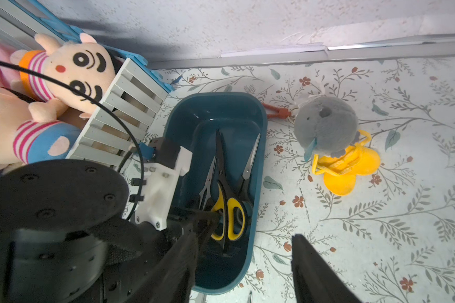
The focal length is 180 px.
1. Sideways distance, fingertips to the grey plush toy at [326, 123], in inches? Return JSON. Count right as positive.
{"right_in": 3.9}
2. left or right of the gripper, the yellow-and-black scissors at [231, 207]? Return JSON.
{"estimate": "left"}
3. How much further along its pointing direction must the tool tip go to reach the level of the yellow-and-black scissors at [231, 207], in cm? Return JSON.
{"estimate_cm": 13.8}
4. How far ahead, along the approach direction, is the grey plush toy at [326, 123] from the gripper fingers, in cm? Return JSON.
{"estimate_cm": 13.6}
